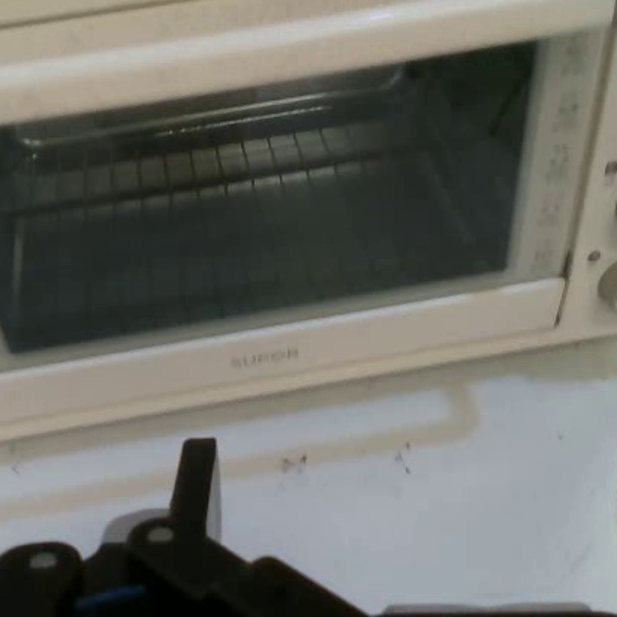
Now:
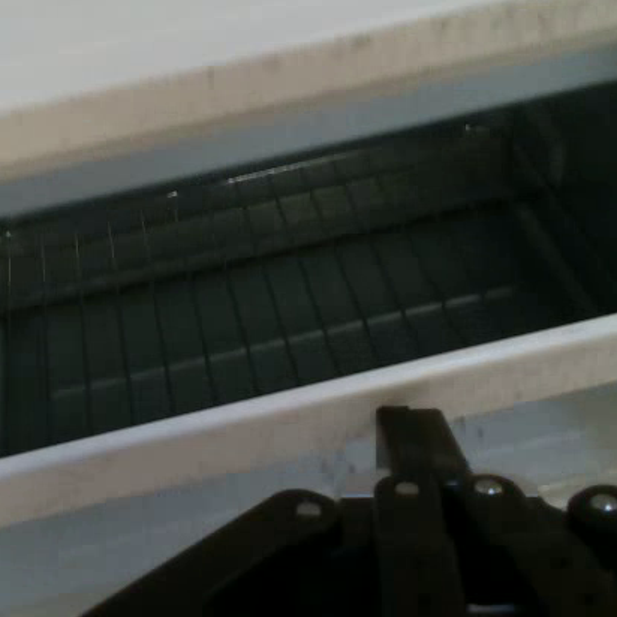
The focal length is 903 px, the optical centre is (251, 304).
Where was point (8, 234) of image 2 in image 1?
[34, 155]
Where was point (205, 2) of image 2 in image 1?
out of view
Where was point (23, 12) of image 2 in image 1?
out of view
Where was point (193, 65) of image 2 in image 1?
out of view
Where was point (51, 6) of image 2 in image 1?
out of view
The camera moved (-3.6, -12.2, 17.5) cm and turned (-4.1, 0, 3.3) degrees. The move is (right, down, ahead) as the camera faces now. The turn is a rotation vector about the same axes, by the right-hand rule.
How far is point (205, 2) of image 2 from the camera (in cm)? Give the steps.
In image 1: out of view, so can't triangulate
Depth by eye ≈ 25.9 cm
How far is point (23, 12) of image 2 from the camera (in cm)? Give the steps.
In image 1: out of view, so can't triangulate
Depth by eye ≈ 27.2 cm
